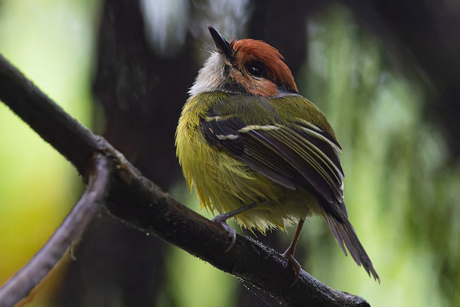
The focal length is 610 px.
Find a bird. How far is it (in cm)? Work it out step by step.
Pixel: (262, 148)
Endpoints: (208, 25), (379, 281)
Apparent span = √((379 − 208)² + (281 − 25)²) = 308 px
True span ≈ 8.8 cm
Depth = focal length × true span / apparent span = 610 × 8.8 / 308 = 17.4 cm
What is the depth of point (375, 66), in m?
0.25
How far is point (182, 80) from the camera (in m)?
0.22
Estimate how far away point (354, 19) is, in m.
0.25
